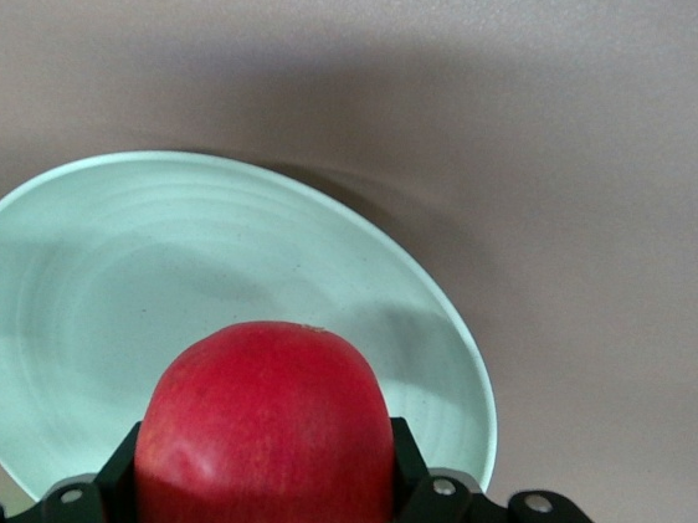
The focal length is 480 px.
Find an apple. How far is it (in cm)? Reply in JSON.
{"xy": [266, 446], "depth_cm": 11.2}
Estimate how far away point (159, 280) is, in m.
0.19
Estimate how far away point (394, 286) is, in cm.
16.3
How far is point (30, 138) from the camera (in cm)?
17.9
